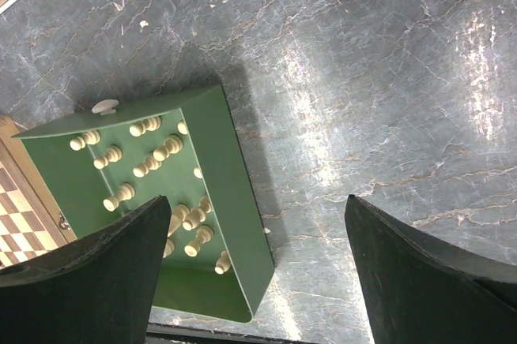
Say left or right: where is the pale round disc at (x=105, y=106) relative to the gripper in the picture?
=> Left
Is the claw currently positioned left of the green tray at (x=224, y=297)? Write 1 for yes and 0 for no.
=> 0
Considering only the image's vertical axis, to reach the green tray at (x=224, y=297), which way does the pale round disc need to move?
=> Down
quick one: does the pale pawn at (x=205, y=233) move right or left to get to the pale round disc?
=> Left
